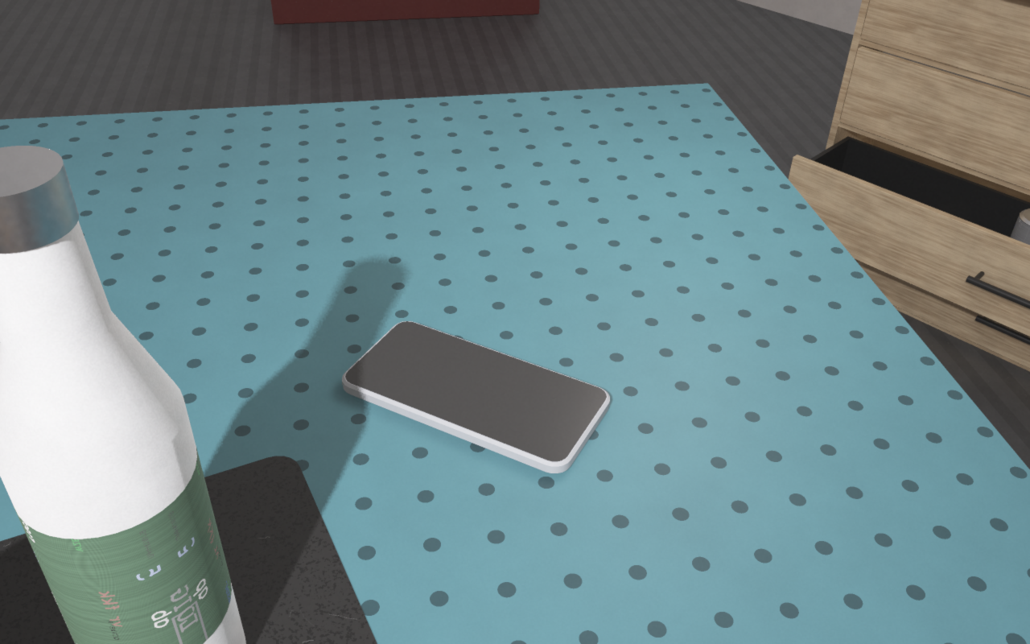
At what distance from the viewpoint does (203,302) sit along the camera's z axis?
1.958 feet

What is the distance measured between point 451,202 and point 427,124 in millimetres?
135

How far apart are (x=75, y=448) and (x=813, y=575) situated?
0.32 metres

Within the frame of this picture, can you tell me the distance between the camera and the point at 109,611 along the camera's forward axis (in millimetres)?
323

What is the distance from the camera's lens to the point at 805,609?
42.2 centimetres

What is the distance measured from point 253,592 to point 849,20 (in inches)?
116.76

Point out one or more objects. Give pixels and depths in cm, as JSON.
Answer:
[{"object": "phone", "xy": [479, 395], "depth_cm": 52.0}]

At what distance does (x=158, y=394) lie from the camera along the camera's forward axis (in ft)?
0.99

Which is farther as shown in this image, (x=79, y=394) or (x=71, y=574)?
(x=71, y=574)

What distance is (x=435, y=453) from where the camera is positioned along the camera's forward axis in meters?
0.49

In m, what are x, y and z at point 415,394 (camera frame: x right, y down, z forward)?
(-0.055, 0.040, 0.519)

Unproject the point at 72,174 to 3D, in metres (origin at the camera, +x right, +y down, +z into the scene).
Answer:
(-0.343, -0.114, 0.725)

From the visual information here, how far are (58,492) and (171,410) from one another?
1.62 inches

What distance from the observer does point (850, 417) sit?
0.52 metres

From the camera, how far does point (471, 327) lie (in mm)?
582

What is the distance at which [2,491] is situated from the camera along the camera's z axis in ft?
1.53

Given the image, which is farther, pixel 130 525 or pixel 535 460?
pixel 535 460

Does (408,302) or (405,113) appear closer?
(408,302)
